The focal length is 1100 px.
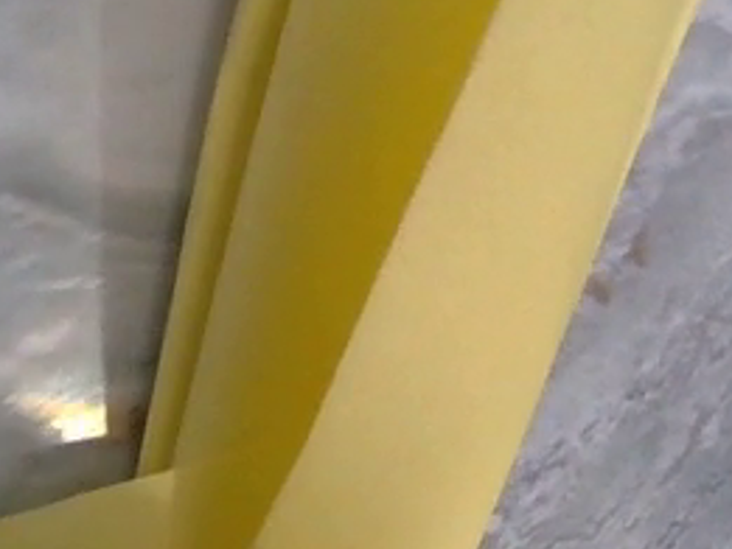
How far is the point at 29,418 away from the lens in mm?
63

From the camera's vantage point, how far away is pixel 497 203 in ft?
0.232

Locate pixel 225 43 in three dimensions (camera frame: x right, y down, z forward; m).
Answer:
(-0.009, -0.014, 0.068)

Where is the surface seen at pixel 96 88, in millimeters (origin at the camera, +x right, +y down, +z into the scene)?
(-15, -10, 62)

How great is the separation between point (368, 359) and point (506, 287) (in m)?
0.012

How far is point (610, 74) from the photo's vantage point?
7.2 cm

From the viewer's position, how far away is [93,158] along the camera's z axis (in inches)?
2.48

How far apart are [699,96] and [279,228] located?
2.66 inches

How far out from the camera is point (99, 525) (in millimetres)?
67

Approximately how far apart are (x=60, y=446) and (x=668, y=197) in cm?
7.6

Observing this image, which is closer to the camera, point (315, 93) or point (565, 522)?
point (315, 93)

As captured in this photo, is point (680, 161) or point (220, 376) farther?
point (680, 161)

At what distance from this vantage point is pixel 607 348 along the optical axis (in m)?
0.115

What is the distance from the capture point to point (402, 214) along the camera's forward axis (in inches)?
2.60

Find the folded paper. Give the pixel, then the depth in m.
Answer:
(492, 147), 0.068 m

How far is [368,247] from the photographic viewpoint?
6.7 cm

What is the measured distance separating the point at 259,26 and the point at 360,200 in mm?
13
